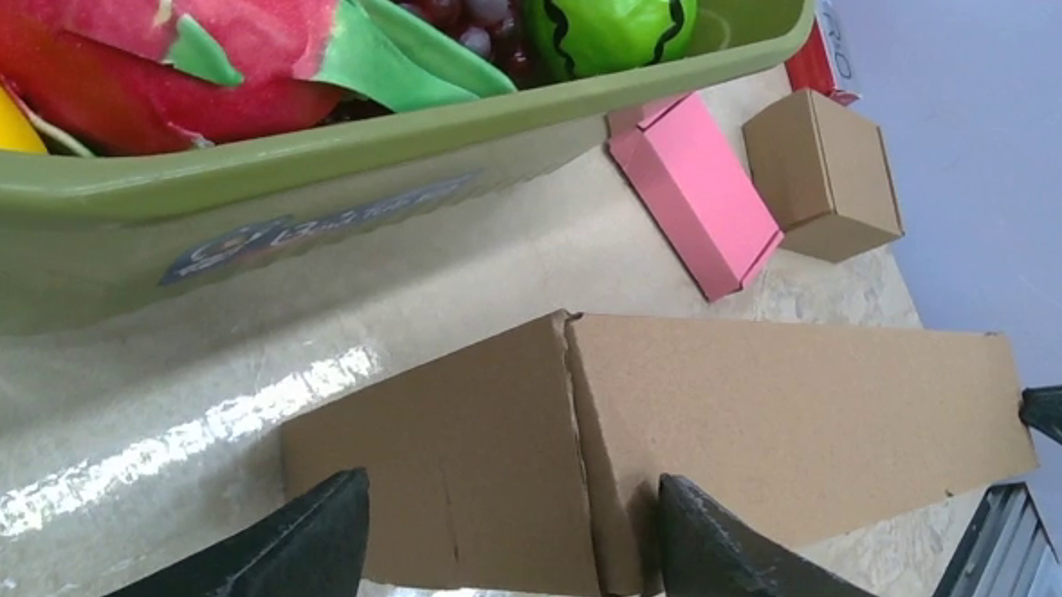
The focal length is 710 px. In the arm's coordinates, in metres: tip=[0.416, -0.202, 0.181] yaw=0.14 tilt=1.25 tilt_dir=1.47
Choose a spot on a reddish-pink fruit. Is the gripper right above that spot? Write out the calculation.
Reddish-pink fruit: pixel (74, 17)
Going straight down, the gripper lands at: (278, 543)
Offset right in the picture ≈ -0.096 m
Offset up in the picture ≈ 0.120 m
Picture right, in the arm's axes = (cos(yaw), sin(yaw)) = (cos(0.14), sin(0.14)) = (0.990, 0.140)
Picture up, in the arm's axes = (-sin(yaw), cos(yaw)) = (-0.140, 0.990)
Move = offset right × picture right + offset up × picture up = -0.096 × (0.990, 0.140) + 0.120 × (-0.140, 0.990) = (-0.112, 0.105) m
Goal = tip + move = (0.416, -0.202) + (-0.112, 0.105) = (0.304, -0.097) m
Distance to move = √((-0.112)² + 0.105²) = 0.154 m
Lined up (within 0.02 m)? 0.154 ≥ 0.02, so no
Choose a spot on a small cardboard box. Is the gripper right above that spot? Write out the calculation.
Small cardboard box: pixel (819, 165)
Going straight down, the gripper lands at: (278, 543)
Offset right in the picture ≈ 0.334 m
Offset up in the picture ≈ 0.279 m
Picture right, in the arm's axes = (cos(yaw), sin(yaw)) = (cos(0.14), sin(0.14)) = (0.990, 0.140)
Picture up, in the arm's axes = (-sin(yaw), cos(yaw)) = (-0.140, 0.990)
Move = offset right × picture right + offset up × picture up = 0.334 × (0.990, 0.140) + 0.279 × (-0.140, 0.990) = (0.292, 0.323) m
Goal = tip + move = (0.416, -0.202) + (0.292, 0.323) = (0.708, 0.121) m
Distance to move = √(0.292² + 0.323²) = 0.435 m
Lined up (within 0.02 m)? 0.435 ≥ 0.02, so no
